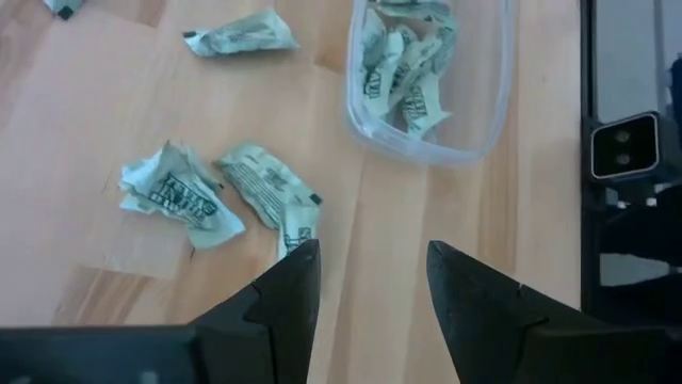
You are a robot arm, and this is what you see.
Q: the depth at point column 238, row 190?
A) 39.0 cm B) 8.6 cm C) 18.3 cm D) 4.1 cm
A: C
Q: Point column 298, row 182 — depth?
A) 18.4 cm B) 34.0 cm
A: A
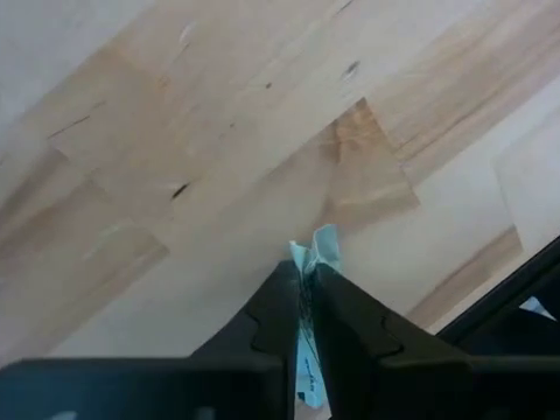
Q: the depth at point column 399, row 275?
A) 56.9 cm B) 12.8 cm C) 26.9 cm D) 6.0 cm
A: B
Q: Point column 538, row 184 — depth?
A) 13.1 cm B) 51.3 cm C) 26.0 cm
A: A
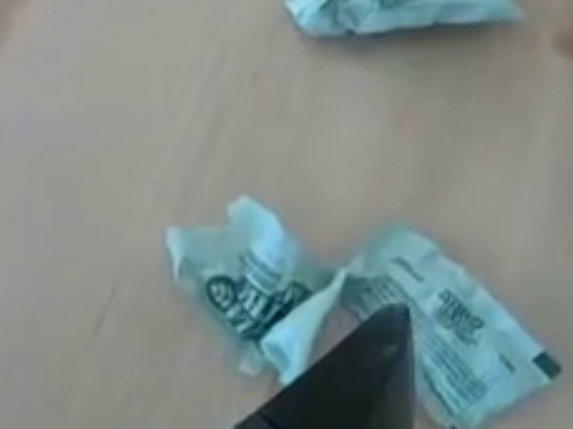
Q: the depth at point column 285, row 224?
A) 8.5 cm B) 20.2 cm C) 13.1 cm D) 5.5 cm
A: B
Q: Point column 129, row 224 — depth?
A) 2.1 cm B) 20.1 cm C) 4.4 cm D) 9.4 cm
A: B
